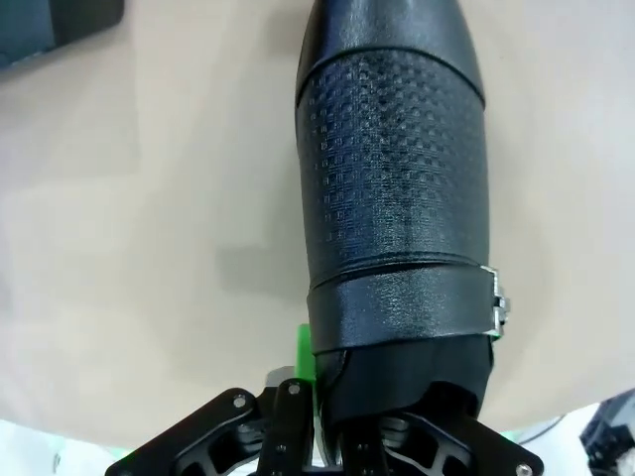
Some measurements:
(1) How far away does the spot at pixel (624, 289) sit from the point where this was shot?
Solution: 21.3 cm
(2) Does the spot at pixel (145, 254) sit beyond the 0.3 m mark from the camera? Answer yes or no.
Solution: No
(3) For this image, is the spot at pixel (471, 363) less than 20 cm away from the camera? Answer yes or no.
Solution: Yes
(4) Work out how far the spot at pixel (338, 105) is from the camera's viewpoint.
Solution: 10.4 cm
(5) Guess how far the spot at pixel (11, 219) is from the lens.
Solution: 17.5 cm
